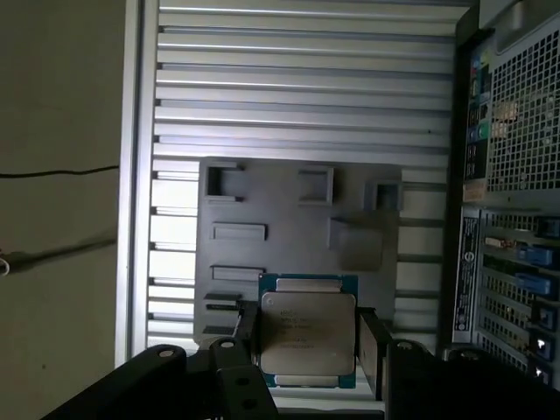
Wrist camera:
Depth reading at the spot at (43, 31)?
Answer: 120.6 cm.
which one is more distant the spot at (503, 44) or the spot at (219, 73)
Answer: The spot at (219, 73).
So which is further, the spot at (288, 236) or the spot at (500, 145)?
Answer: The spot at (288, 236).
what is distance between the spot at (43, 31) and the spot at (503, 44)
Answer: 146.1 cm.
More than 60 cm between the camera and the spot at (430, 171)? Return a boolean.
Answer: False
what's the real distance the spot at (288, 236) to the spot at (500, 145)
Answer: 21.5 cm.
Give me the range from the camera to the spot at (140, 99).
Answer: 38.2 cm.
